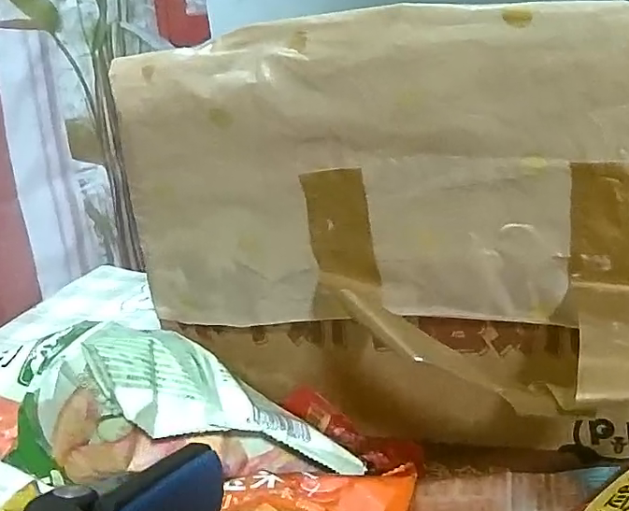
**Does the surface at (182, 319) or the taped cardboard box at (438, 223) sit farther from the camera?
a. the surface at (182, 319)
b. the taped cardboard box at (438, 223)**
a. the surface at (182, 319)

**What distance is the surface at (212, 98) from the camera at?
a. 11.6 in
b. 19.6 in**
a. 11.6 in

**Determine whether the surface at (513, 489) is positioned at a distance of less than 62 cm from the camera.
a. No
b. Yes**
b. Yes

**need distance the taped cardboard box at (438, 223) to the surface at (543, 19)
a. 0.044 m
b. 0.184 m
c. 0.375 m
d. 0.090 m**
d. 0.090 m

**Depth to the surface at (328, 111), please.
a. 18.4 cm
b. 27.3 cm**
b. 27.3 cm

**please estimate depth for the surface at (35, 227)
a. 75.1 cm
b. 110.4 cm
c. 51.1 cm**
a. 75.1 cm

